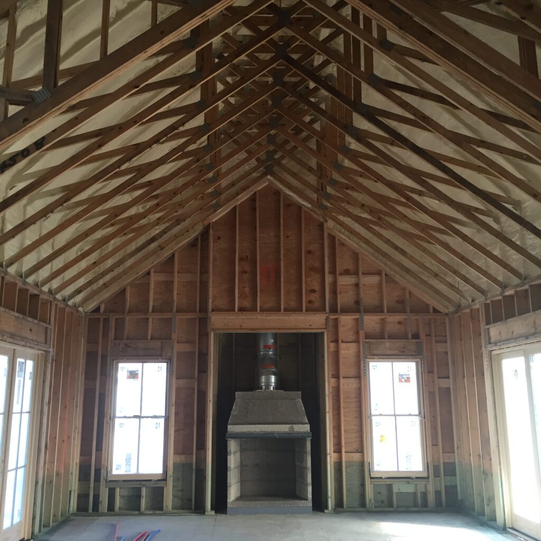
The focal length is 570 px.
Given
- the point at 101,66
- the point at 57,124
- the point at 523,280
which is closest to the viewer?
the point at 101,66

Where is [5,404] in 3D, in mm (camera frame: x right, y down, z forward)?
(-3255, 1652, 6945)

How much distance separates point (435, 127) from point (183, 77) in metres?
2.56

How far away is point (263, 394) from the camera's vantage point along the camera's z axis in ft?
32.5

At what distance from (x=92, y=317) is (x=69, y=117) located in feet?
16.6

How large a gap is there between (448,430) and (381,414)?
1183 mm

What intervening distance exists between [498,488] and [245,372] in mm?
5206

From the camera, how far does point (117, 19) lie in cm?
504

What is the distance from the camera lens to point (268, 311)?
9.96 metres

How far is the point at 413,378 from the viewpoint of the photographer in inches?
390

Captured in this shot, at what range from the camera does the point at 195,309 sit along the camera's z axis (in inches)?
392

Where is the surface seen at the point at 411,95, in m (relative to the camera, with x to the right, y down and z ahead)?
(1.61, -1.99, 6.45)

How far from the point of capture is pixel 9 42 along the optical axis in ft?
13.1

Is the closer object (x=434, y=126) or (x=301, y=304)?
(x=434, y=126)

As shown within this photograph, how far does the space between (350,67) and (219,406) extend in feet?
24.5

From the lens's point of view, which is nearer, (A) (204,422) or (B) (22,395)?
(B) (22,395)

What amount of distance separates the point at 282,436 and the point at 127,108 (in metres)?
5.73

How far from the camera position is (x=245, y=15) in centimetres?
506

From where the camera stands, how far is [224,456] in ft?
34.9

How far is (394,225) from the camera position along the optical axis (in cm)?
891

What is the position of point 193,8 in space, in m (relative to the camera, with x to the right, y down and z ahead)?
(-0.60, -2.03, 4.38)

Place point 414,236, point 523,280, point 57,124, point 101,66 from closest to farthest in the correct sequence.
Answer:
1. point 101,66
2. point 57,124
3. point 523,280
4. point 414,236

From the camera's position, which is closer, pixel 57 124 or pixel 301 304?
pixel 57 124
